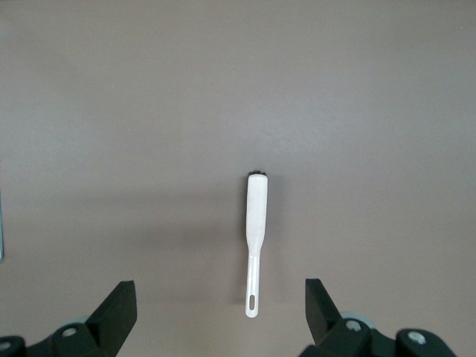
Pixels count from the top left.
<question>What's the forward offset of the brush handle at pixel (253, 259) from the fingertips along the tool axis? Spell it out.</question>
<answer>Three hundred ninety-three millimetres</answer>
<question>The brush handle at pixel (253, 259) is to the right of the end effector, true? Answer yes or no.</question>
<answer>Yes</answer>
